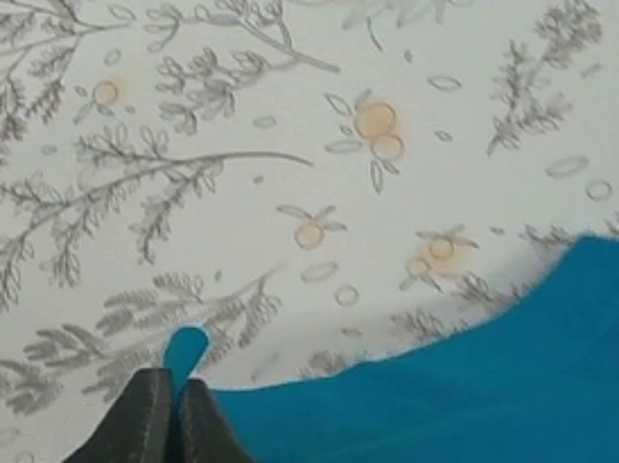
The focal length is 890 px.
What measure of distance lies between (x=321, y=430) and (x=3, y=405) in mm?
108

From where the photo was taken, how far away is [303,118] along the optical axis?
29.4 cm

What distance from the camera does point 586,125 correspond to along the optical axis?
0.28 m

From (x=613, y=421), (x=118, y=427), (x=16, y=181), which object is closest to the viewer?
(x=118, y=427)

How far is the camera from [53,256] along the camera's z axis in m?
0.29

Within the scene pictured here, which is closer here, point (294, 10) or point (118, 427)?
point (118, 427)

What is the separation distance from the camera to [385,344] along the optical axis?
27.1 cm

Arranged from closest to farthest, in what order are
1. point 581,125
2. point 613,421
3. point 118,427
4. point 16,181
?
point 118,427 < point 613,421 < point 581,125 < point 16,181

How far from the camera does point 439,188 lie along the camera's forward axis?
0.923ft

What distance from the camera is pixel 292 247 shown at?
0.28 metres

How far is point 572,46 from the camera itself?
0.29 m

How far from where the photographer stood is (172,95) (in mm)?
303

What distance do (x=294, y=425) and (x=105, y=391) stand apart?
0.06 m

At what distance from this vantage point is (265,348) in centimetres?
27.5

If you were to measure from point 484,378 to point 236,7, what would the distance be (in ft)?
0.49

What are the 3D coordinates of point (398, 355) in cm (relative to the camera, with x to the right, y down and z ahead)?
(2.6, 3.7, 26.6)

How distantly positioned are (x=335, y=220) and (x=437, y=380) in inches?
2.32

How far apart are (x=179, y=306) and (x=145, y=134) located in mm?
62

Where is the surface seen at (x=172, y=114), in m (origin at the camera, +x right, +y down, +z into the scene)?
(-0.047, -0.040, 0.302)

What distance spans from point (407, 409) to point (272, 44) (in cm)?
12.9

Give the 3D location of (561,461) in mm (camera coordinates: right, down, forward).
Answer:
(68, 64, 251)

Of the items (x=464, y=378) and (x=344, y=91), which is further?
(x=344, y=91)
